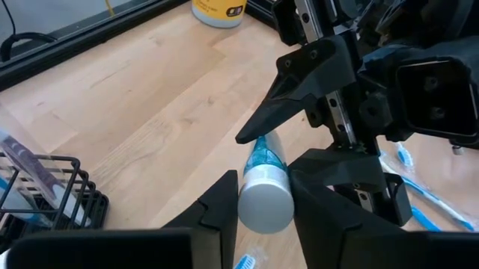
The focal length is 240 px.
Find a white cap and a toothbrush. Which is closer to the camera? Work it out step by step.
White cap: pixel (265, 202), depth ≈ 9.3 cm
Toothbrush: pixel (19, 154), depth ≈ 15.7 cm
Compare the depths: 9.3 < 15.7
Closer: white cap
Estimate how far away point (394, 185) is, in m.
0.165
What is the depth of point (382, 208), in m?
0.169
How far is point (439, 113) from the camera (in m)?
0.134
